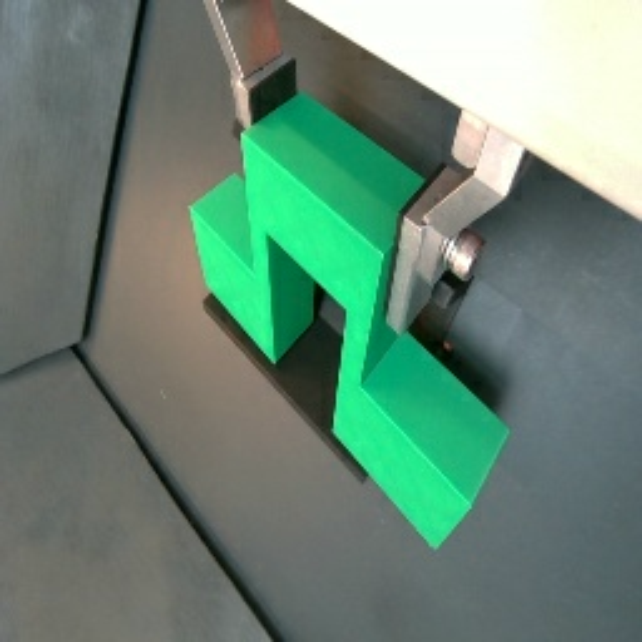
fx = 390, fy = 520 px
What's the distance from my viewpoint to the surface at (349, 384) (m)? about 0.159 m
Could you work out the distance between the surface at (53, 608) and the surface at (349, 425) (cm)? about 27.5 cm
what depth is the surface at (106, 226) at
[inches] about 13.3 in
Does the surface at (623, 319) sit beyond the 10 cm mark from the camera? yes
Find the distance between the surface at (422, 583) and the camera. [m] about 0.222 m
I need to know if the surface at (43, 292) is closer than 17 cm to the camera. no
